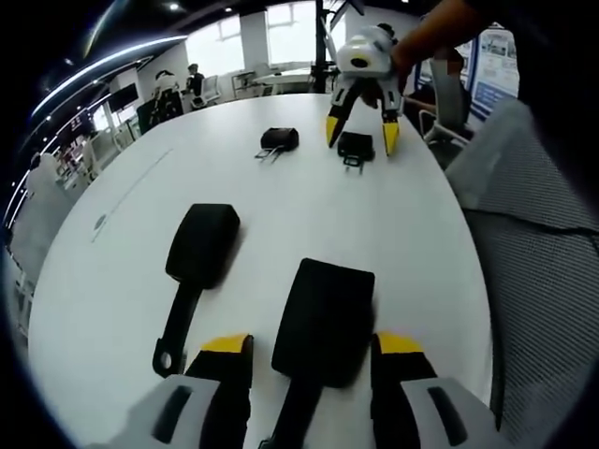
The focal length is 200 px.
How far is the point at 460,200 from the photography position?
0.697ft

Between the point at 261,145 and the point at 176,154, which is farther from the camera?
the point at 176,154

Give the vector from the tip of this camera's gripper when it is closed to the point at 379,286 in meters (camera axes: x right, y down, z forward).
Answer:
(0.052, -0.022, 0.026)

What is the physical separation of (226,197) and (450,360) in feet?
0.887

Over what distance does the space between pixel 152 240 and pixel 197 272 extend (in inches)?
4.44

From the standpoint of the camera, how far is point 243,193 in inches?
8.53

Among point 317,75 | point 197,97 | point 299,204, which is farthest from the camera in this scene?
point 197,97

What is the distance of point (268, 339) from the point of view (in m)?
0.122

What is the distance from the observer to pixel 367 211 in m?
0.189

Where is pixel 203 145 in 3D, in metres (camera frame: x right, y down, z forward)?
(-0.210, -0.190, 0.329)

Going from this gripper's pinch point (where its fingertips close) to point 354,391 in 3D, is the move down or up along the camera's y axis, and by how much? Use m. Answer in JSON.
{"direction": "down", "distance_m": 0.039}

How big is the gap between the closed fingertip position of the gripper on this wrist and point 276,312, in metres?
0.032

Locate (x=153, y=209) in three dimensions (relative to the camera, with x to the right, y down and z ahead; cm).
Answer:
(-22.0, -4.3, 21.7)

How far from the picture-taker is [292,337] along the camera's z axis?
9.9 centimetres

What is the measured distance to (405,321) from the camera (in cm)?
12.3

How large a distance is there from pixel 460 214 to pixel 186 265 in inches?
11.28

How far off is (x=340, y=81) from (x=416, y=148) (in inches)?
6.75

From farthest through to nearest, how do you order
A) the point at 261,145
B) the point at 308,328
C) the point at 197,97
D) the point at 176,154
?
1. the point at 197,97
2. the point at 176,154
3. the point at 261,145
4. the point at 308,328

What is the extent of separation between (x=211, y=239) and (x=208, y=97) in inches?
154.94

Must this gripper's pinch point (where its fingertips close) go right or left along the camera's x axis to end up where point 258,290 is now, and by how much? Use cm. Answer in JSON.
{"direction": "left", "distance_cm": 4.1}

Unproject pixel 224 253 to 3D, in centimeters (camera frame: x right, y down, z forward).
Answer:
(-7.1, 1.3, 15.8)

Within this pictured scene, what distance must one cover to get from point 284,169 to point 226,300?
174 millimetres

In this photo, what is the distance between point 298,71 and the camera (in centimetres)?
162.4

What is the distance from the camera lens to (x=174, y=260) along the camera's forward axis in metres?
0.136

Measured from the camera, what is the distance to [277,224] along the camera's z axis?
18.4 centimetres

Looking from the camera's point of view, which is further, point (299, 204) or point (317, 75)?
point (317, 75)

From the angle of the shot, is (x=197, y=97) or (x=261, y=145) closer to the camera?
(x=261, y=145)
